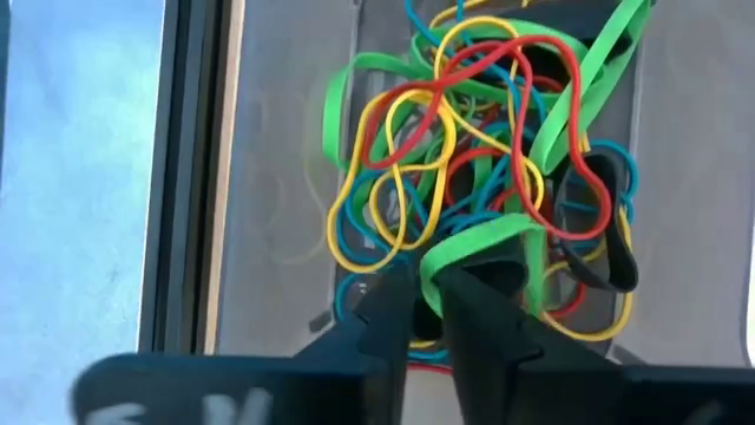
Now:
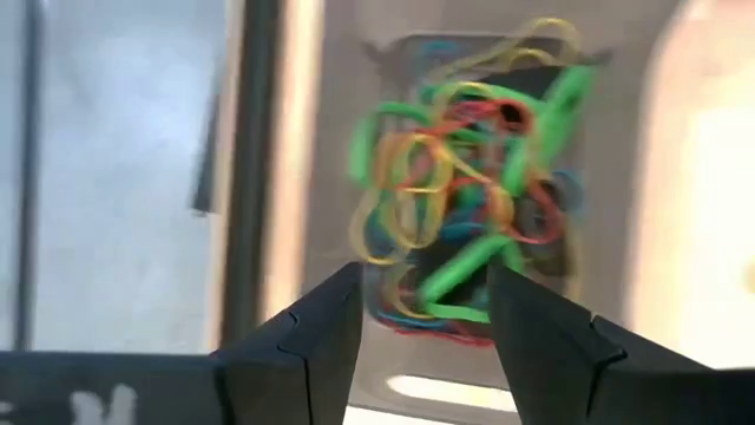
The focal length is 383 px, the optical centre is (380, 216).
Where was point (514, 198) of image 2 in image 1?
[545, 178]
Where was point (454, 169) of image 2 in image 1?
[459, 138]
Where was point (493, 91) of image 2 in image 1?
[516, 27]
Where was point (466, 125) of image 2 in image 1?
[478, 76]
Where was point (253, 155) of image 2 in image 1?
[190, 130]
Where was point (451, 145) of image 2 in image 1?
[455, 106]
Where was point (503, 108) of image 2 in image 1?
[528, 50]
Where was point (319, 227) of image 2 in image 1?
[278, 225]
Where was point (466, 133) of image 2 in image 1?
[478, 88]
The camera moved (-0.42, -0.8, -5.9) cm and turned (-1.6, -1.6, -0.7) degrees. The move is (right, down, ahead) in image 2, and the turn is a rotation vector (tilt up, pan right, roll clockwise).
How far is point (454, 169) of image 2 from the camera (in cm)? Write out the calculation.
Match in image 1: (459, 138)
Lens distortion: small
Without the rotation = (459, 138) rotated by (1.6, 1.6, 0.7) degrees = (472, 127)
Disparity in y = 127 − 169 = -42 px
Pixels from centre = 127 − 216 = -89 px
Depth = (focal length × move down − pixels from centre × move ahead) ÷ disparity = (383 × (-0.8) − (-89) × (-5.9)) ÷ (-42) = (-306.4 − 525.1) ÷ (-42) = -831.5 ÷ (-42) = 19.8 cm
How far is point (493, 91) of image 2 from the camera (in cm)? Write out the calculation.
Match in image 1: (516, 27)
Lens distortion: small
Without the rotation = (516, 27) rotated by (1.6, 1.6, 0.7) degrees = (533, 13)
Disparity in y = 13 − 91 = -78 px
Pixels from centre = 13 − 216 = -203 px
Depth = (focal length × move down − pixels from centre × move ahead) ÷ disparity = (383 × (-0.8) − (-203) × (-5.9)) ÷ (-78) = (-306.4 − 1197.7) ÷ (-78) = -1504.1 ÷ (-78) = 19.3 cm
